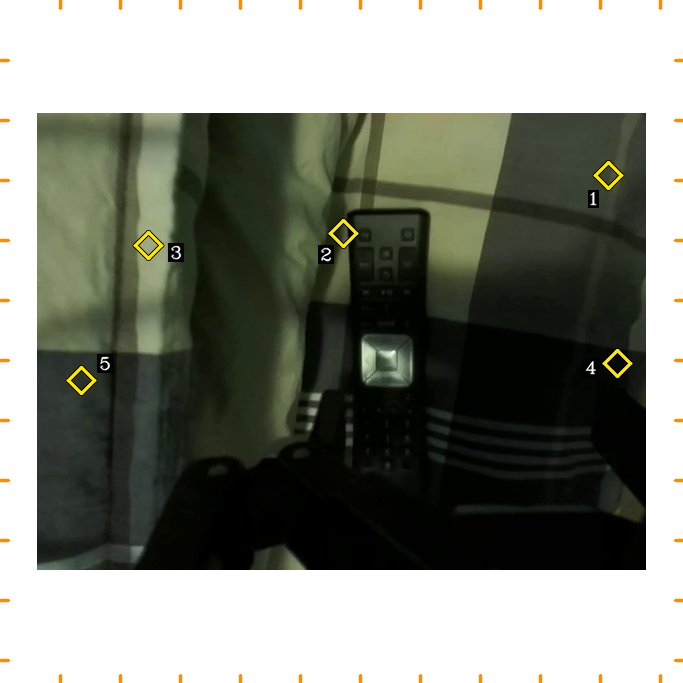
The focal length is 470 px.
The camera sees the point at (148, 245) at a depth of 5 inches.
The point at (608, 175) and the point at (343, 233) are 7 inches apart.
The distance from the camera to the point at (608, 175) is 11 inches.
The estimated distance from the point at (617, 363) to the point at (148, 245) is 12 inches.
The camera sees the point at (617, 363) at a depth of 12 inches.
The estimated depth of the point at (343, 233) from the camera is 11 inches.
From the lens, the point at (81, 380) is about 5 inches away.
